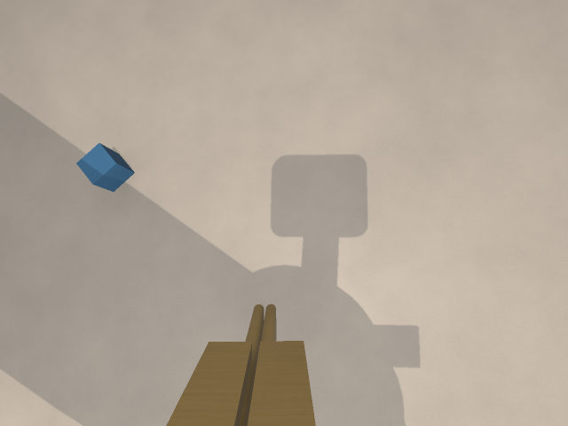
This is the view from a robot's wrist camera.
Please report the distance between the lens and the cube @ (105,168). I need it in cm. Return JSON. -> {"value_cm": 18.3}
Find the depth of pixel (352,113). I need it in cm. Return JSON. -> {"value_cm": 19.2}
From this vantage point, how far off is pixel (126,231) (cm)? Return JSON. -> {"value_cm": 19.5}
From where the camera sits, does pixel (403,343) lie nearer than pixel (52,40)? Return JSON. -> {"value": true}
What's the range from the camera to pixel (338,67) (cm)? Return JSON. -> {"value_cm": 19.8}
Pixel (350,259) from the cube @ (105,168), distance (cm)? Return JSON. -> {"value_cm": 15.8}
